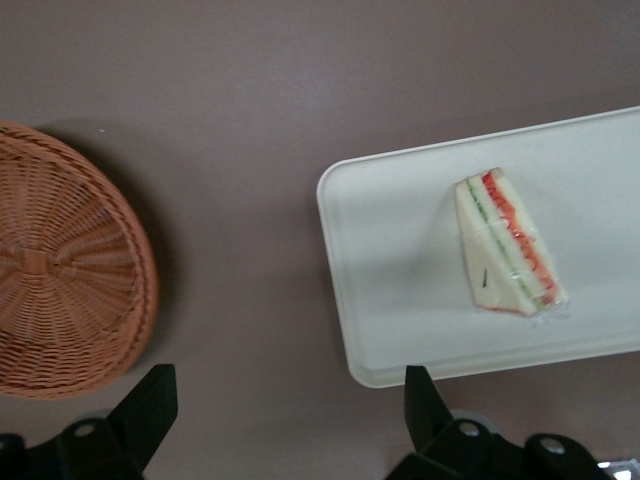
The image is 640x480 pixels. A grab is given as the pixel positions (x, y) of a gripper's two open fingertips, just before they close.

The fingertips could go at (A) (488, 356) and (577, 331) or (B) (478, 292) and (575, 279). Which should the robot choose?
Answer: B

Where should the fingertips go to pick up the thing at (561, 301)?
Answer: [[488, 314], [570, 294]]

